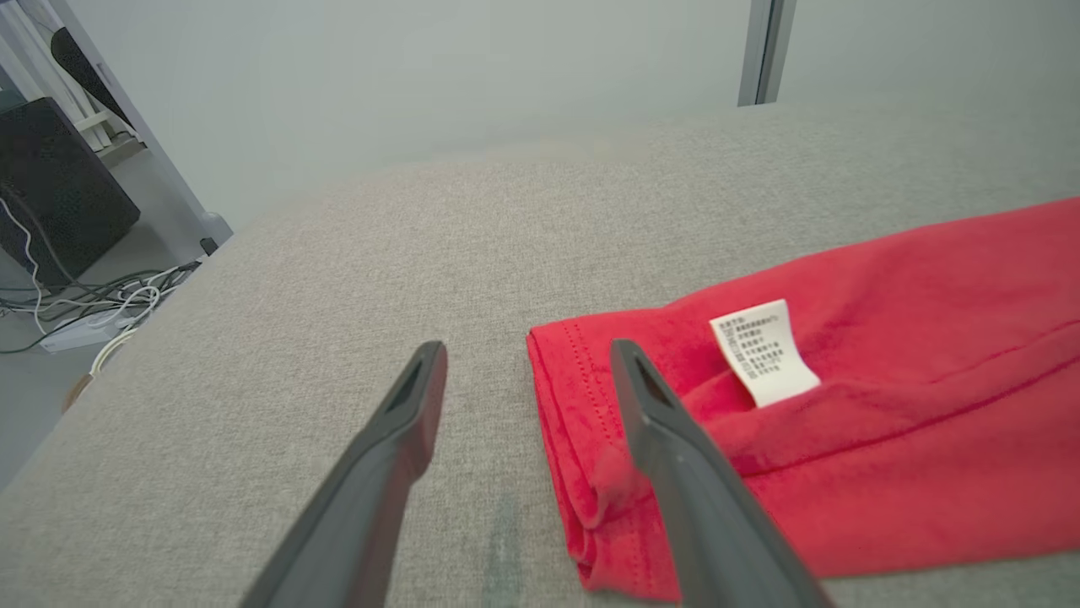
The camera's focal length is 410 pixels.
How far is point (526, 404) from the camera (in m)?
0.168
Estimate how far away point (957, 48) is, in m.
0.586
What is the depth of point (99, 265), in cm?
129.1
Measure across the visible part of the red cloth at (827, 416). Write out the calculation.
True size ≈ 11.4 cm
Edge pixels: (801, 259), (854, 574)
Size in pixels = √((854 − 801)² + (574 − 259)²) = 319 px
